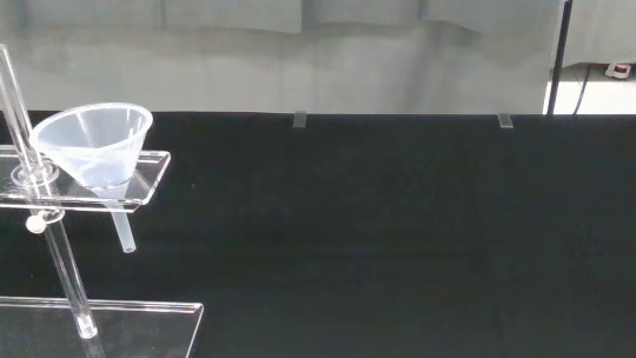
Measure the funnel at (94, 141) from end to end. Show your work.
True span ≈ 7.4 cm
Endpoints: (42, 123), (138, 158)
Span in the image = √((138 − 42)² + (158 − 123)²) = 102 px
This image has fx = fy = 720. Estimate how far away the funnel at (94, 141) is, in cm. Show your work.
Distance = focal length × true span ÷ span in the image = 720 × 7.4 ÷ 102 = 52.2 cm
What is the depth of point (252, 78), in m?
1.42
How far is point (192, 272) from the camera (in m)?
0.77
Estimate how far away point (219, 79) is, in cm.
142.0
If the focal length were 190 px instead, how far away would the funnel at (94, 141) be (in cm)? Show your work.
Distance = focal length × true span ÷ span in the image = 190 × 7.4 ÷ 102 = 13.8 cm
